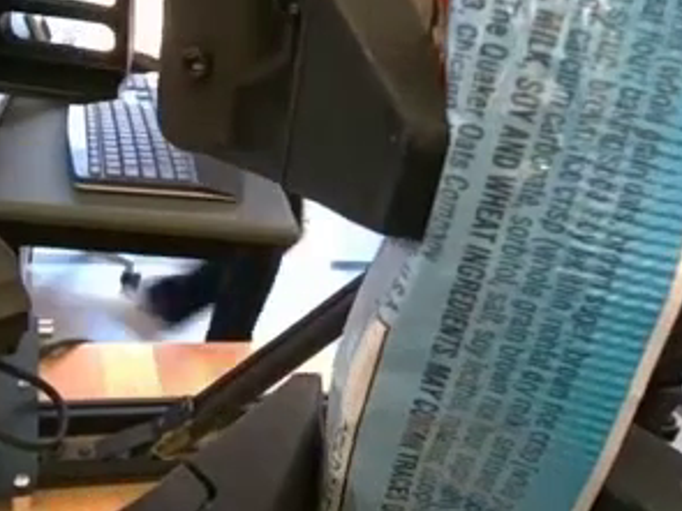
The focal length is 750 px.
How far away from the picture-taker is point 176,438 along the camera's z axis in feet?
1.737

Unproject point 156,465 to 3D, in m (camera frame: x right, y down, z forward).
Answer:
(-0.134, 0.153, 0.535)

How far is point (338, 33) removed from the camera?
0.286ft

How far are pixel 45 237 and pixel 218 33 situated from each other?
68.4 centimetres

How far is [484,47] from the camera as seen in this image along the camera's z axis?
6.5cm

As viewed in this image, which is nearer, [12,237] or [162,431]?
[162,431]

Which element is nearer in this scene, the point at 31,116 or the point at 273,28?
the point at 273,28

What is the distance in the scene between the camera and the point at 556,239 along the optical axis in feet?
0.220

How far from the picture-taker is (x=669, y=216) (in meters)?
0.065

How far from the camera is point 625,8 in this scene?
6.2 cm

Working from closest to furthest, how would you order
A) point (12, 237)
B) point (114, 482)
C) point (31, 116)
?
1. point (114, 482)
2. point (12, 237)
3. point (31, 116)

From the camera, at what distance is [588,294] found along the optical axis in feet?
0.220

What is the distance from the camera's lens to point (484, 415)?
0.233 feet

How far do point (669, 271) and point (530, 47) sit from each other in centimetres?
2.3

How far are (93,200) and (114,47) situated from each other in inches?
25.70

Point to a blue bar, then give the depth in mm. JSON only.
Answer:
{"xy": [553, 218], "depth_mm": 67}

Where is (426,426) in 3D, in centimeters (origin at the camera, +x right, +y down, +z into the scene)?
(0.8, 1.6, 7.2)

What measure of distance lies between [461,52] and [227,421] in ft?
1.640
